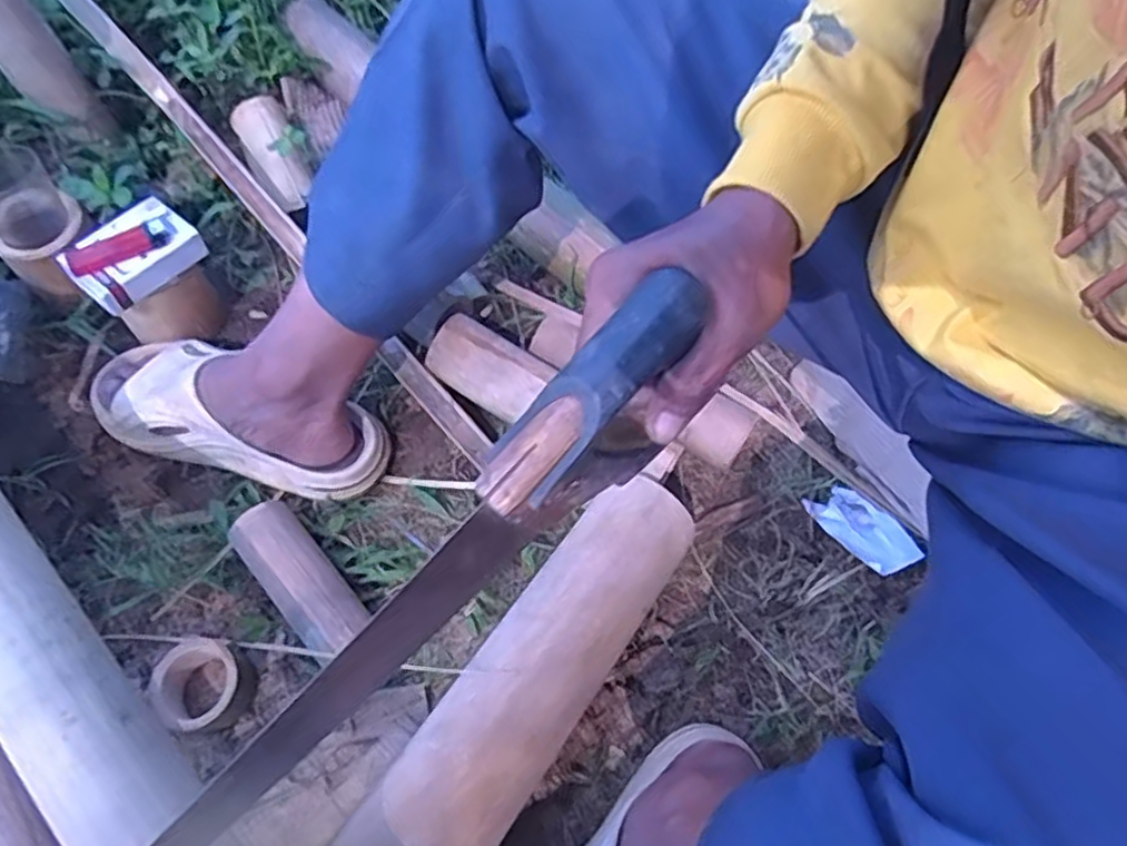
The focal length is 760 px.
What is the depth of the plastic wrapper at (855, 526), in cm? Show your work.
Edges: (806, 499), (898, 572)
True size ≈ 10.4 cm
Size in pixels = √((898 − 806)² + (572 − 499)²) = 117 px
Depth = focal length × true size ÷ size in pixels = 760 × 10.4 ÷ 117 = 67.6 cm
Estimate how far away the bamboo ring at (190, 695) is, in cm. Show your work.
Edges: (148, 685), (255, 685)
True size ≈ 8.2 cm
Size in pixels = 255 − 148 = 107 px
Depth = focal length × true size ÷ size in pixels = 760 × 8.2 ÷ 107 = 58.2 cm
